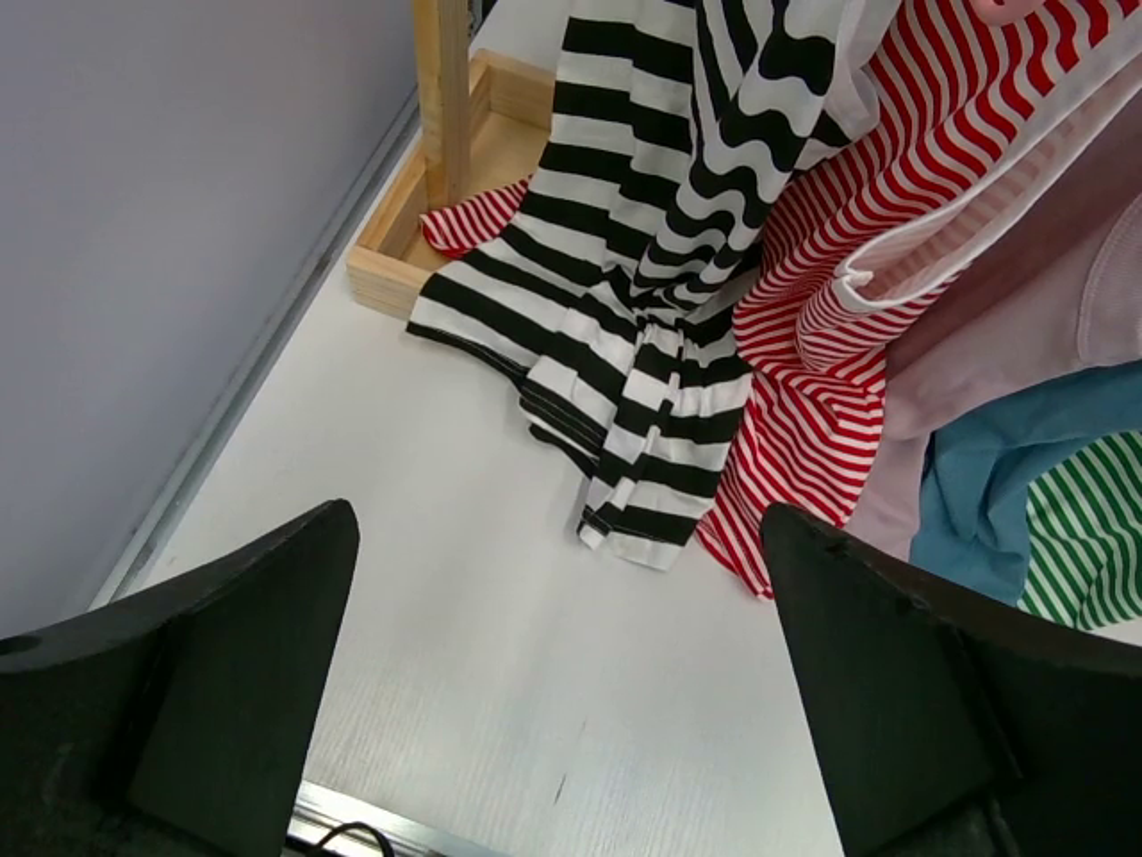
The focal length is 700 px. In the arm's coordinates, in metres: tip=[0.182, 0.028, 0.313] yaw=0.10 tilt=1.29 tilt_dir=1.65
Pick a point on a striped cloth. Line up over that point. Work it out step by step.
Striped cloth: at (1084, 504)
Going straight down, the gripper lands at: (513, 671)
Offset right in the picture ≈ 0.350 m
Offset up in the picture ≈ 0.100 m
Picture right, in the arm's axes = (cos(yaw), sin(yaw)) = (cos(0.10), sin(0.10)) = (0.995, 0.100)
Picture up, in the arm's axes = (-sin(yaw), cos(yaw)) = (-0.100, 0.995)
Move = offset right × picture right + offset up × picture up = 0.350 × (0.995, 0.100) + 0.100 × (-0.100, 0.995) = (0.338, 0.135) m
Target = tip + move = (0.182, 0.028) + (0.338, 0.135) = (0.520, 0.163) m
Length of the move = √(0.338² + 0.135²) = 0.364 m
Lined up to begin with (within 0.02 m)? 0.364 ≥ 0.02, so no
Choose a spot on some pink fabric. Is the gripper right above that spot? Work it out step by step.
Pink fabric: at (1044, 307)
Going straight down, the gripper lands at: (513, 671)
Offset right in the picture ≈ 0.222 m
Offset up in the picture ≈ 0.138 m
Picture right, in the arm's axes = (cos(yaw), sin(yaw)) = (cos(0.10), sin(0.10)) = (0.995, 0.100)
Picture up, in the arm's axes = (-sin(yaw), cos(yaw)) = (-0.100, 0.995)
Move = offset right × picture right + offset up × picture up = 0.222 × (0.995, 0.100) + 0.138 × (-0.100, 0.995) = (0.207, 0.160) m
Target = tip + move = (0.182, 0.028) + (0.207, 0.160) = (0.389, 0.188) m
Length of the move = √(0.207² + 0.160²) = 0.262 m
Lined up (within 0.02 m)? 0.262 ≥ 0.02, so no
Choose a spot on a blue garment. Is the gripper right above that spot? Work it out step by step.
Blue garment: at (985, 459)
Going straight down, the gripper lands at: (513, 671)
Offset right in the picture ≈ 0.278 m
Offset up in the picture ≈ 0.120 m
Picture right, in the arm's axes = (cos(yaw), sin(yaw)) = (cos(0.10), sin(0.10)) = (0.995, 0.100)
Picture up, in the arm's axes = (-sin(yaw), cos(yaw)) = (-0.100, 0.995)
Move = offset right × picture right + offset up × picture up = 0.278 × (0.995, 0.100) + 0.120 × (-0.100, 0.995) = (0.265, 0.147) m
Target = tip + move = (0.182, 0.028) + (0.265, 0.147) = (0.447, 0.175) m
Length of the move = √(0.265² + 0.147²) = 0.303 m
Lined up (within 0.02 m)? 0.303 ≥ 0.02, so no
